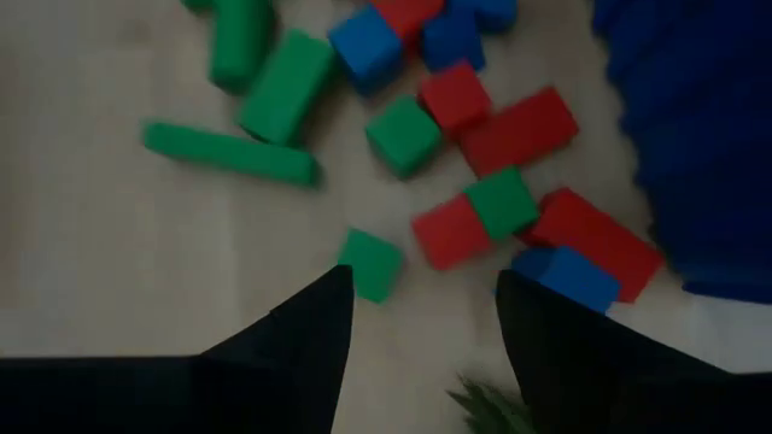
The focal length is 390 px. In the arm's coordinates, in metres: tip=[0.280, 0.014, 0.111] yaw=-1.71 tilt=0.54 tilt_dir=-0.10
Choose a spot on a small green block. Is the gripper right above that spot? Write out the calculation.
Small green block: pixel (368, 264)
Going straight down, the gripper lands at: (411, 287)
Error right in the picture ≈ -0.023 m
Error up in the picture ≈ 0.011 m
Picture right, in the arm's axes = (cos(yaw), sin(yaw)) = (cos(-1.71), sin(-1.71)) = (-0.139, -0.990)
Picture up, in the arm's axes = (-sin(yaw), cos(yaw)) = (0.990, -0.139)
Move = error right × picture right + error up × picture up = -0.023 × (-0.139, -0.990) + 0.011 × (0.990, -0.139) = (0.014, 0.021) m
New position = tip + move = (0.280, 0.014) + (0.014, 0.021) = (0.294, 0.035) m
Length of the move = √(0.014² + 0.021²) = 0.025 m
Lined up (within 0.02 m)? 0.025 ≥ 0.02, so no
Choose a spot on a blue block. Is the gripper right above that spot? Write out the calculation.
Blue block: pixel (579, 280)
Going straight down, the gripper lands at: (411, 287)
Error right in the picture ≈ 0.071 m
Error up in the picture ≈ 0.003 m
Picture right, in the arm's axes = (cos(yaw), sin(yaw)) = (cos(-1.71), sin(-1.71)) = (-0.139, -0.990)
Picture up, in the arm's axes = (-sin(yaw), cos(yaw)) = (0.990, -0.139)
Move = error right × picture right + error up × picture up = 0.071 × (-0.139, -0.990) + 0.003 × (0.990, -0.139) = (-0.007, -0.071) m
New position = tip + move = (0.280, 0.014) + (-0.007, -0.071) = (0.273, -0.057) m
Length of the move = √((-0.007)² + (-0.071)²) = 0.071 m
Lined up (within 0.02 m)? 0.071 ≥ 0.02, so no
